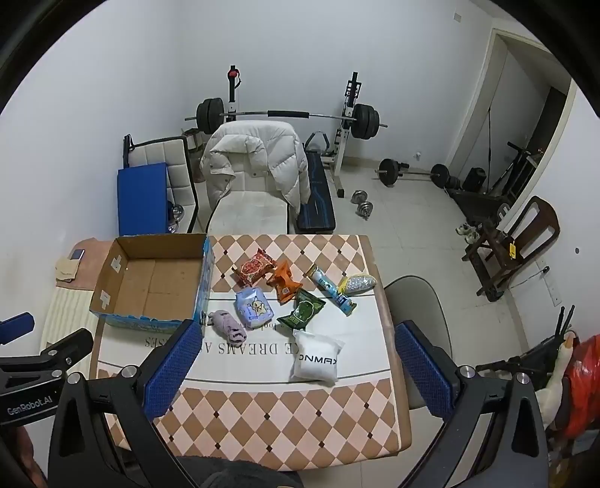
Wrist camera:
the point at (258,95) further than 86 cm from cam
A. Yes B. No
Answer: A.
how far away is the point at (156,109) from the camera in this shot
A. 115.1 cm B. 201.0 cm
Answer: A.
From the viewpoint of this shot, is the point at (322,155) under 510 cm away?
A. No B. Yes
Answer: B.
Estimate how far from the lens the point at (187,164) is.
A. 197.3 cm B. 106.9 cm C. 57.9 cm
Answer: B.
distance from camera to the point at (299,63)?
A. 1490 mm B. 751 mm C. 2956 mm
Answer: A.
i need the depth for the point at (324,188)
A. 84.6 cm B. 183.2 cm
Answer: B.
